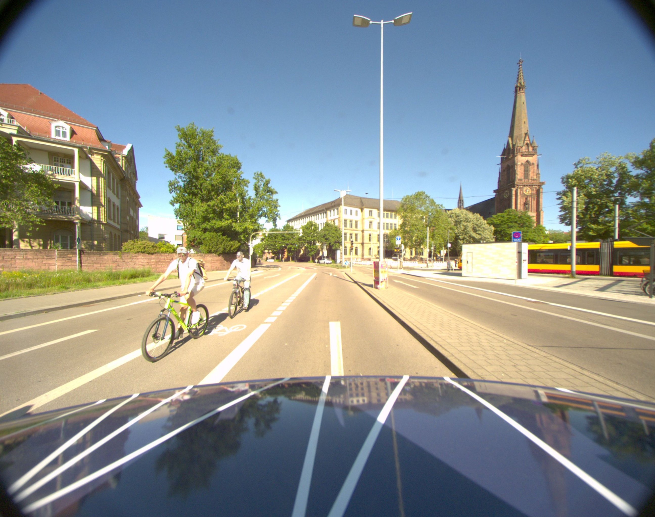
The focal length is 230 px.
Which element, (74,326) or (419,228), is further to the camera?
(419,228)

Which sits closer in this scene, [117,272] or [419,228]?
[117,272]

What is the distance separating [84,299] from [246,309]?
8.68 metres

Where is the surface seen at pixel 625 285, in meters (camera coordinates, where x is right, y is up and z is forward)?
(18.20, -1.49, 14.13)

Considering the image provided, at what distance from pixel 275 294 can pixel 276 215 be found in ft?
82.3

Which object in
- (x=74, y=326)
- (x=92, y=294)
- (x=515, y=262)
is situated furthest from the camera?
(x=515, y=262)

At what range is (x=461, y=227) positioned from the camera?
6487 centimetres

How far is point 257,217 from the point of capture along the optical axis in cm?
3542

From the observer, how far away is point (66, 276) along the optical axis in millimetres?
13045

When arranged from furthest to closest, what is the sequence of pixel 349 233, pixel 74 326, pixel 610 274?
pixel 349 233
pixel 610 274
pixel 74 326

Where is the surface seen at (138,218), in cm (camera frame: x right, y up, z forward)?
(-4934, 1102, 5968)

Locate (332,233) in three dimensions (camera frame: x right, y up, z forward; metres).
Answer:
(0.99, 8.07, 66.51)

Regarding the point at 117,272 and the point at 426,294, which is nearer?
the point at 426,294

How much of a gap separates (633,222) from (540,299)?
45.2m

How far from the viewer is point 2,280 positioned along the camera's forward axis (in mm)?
10234

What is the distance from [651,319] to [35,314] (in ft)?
60.8

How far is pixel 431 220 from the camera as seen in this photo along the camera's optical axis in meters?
61.0

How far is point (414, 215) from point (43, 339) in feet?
222

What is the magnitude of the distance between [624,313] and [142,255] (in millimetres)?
32236

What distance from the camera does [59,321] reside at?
22.6 feet

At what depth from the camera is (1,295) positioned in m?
9.82

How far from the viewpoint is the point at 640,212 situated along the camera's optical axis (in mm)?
34648

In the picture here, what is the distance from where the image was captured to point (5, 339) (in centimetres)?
540
